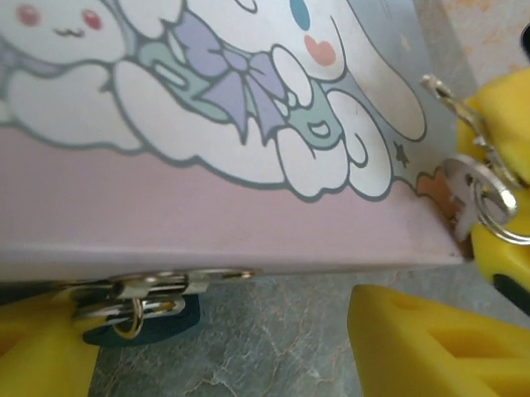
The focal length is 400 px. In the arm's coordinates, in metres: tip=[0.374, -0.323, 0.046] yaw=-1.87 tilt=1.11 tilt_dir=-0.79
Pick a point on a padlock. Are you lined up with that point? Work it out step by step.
Padlock: pixel (141, 309)
Spot straight below the gripper: (225, 302)
Error right in the picture ≈ -0.029 m
Error up in the picture ≈ -0.004 m
Picture right, in the arm's axes = (cos(yaw), sin(yaw)) = (cos(-1.87), sin(-1.87)) = (-0.295, -0.956)
Picture up, in the arm's axes = (-sin(yaw), cos(yaw)) = (0.956, -0.295)
Move = error right · picture right + error up · picture up = -0.029 · (-0.295, -0.956) + (-0.004) · (0.956, -0.295) = (0.005, 0.029) m
Target = tip + move = (0.374, -0.323) + (0.005, 0.029) = (0.379, -0.294) m
Distance to move = √(0.005² + 0.029²) = 0.029 m
Lined up (within 0.02 m)? 0.029 ≥ 0.02, so no
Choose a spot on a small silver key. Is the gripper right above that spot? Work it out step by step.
Small silver key: pixel (459, 188)
Spot straight below the gripper: (225, 302)
Error right in the picture ≈ 0.014 m
Error up in the picture ≈ 0.017 m
Picture right, in the arm's axes = (cos(yaw), sin(yaw)) = (cos(-1.87), sin(-1.87)) = (-0.295, -0.956)
Picture up, in the arm's axes = (-sin(yaw), cos(yaw)) = (0.956, -0.295)
Move = error right · picture right + error up · picture up = 0.014 · (-0.295, -0.956) + 0.017 · (0.956, -0.295) = (0.012, -0.018) m
Target = tip + move = (0.374, -0.323) + (0.012, -0.018) = (0.386, -0.341) m
Distance to move = √(0.012² + (-0.018)²) = 0.022 m
Lined up (within 0.02 m)? 0.022 ≥ 0.02, so no
